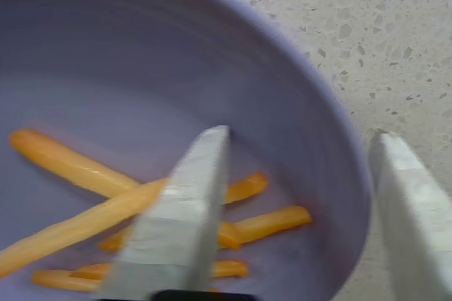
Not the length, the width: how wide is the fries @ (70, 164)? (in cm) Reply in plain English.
Edge to edge, the fries @ (70, 164) spans 1.2 centimeters.
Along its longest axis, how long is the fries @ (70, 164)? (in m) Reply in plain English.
End to end, the fries @ (70, 164) spans about 0.047 meters.
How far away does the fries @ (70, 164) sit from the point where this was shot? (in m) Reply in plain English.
From where the picture was taken, the fries @ (70, 164) is about 0.127 meters away.
